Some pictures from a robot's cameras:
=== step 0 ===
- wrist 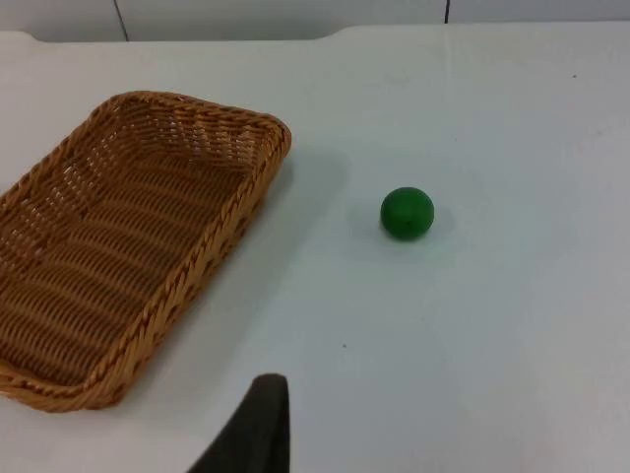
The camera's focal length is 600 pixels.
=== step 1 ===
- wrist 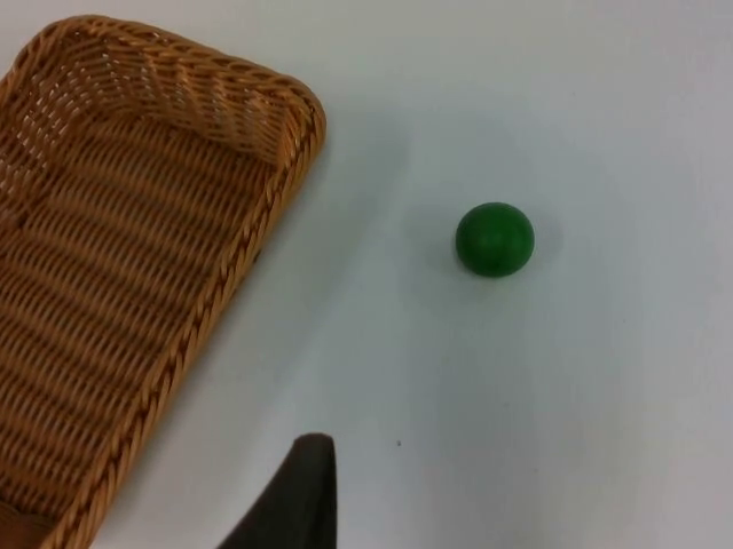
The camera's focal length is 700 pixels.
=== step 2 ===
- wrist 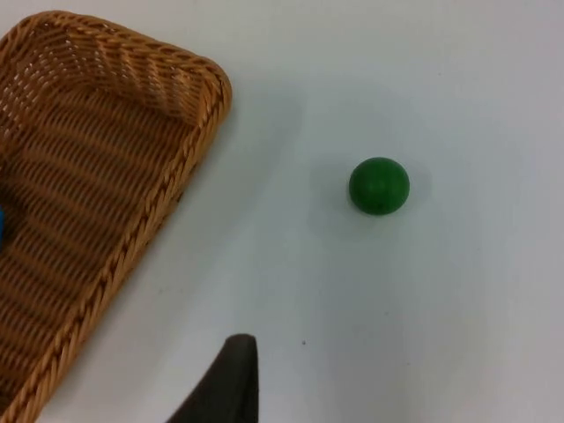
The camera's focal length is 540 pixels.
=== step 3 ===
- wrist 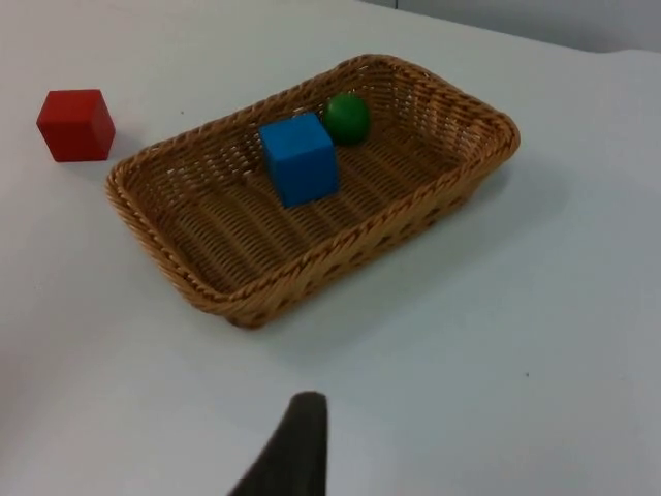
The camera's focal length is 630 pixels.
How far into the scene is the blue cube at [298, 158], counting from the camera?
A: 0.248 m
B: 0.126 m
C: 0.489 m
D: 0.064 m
C
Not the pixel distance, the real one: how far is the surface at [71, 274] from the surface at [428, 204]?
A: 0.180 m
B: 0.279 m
B
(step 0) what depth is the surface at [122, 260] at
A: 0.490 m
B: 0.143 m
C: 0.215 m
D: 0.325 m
A
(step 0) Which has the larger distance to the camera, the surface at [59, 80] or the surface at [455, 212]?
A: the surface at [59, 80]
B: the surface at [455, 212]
A
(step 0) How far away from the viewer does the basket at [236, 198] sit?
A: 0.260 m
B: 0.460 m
B
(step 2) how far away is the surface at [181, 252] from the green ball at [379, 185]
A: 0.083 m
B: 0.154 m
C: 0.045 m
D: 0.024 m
B
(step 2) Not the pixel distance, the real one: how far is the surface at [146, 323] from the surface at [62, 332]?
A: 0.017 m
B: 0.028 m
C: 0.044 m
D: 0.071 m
D
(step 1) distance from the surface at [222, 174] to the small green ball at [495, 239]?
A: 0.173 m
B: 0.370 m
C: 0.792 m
A
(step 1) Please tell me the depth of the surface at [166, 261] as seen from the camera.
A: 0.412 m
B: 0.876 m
A
